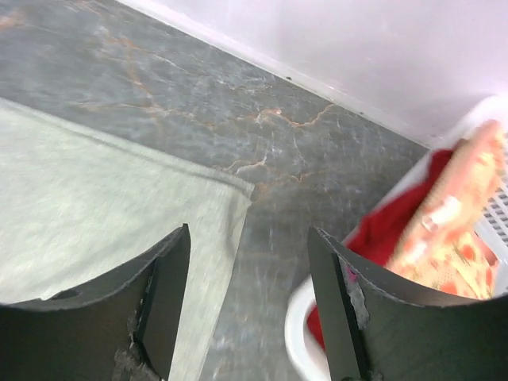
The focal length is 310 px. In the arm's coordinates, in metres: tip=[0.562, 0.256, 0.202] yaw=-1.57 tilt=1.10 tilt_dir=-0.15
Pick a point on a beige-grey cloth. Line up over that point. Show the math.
Beige-grey cloth: at (90, 198)
Spot straight below the gripper: (201, 248)
Gap right in the image ≈ -0.105 m
Gap up in the image ≈ 0.045 m
Image right, in the arm's axes = (cos(yaw), sin(yaw)) = (cos(-1.57), sin(-1.57)) = (0.001, -1.000)
Image up, in the arm's axes = (-sin(yaw), cos(yaw)) = (1.000, 0.001)
Move = gap right · image right + gap up · image up = -0.105 · (0.001, -1.000) + 0.045 · (1.000, 0.001) = (0.045, 0.105) m
Target = tip + move = (0.562, 0.256) + (0.045, 0.105) = (0.607, 0.361) m
Length of the move = √(0.045² + 0.105²) = 0.114 m
Already lined up (within 0.02 m)? 0.114 ≥ 0.02, so no
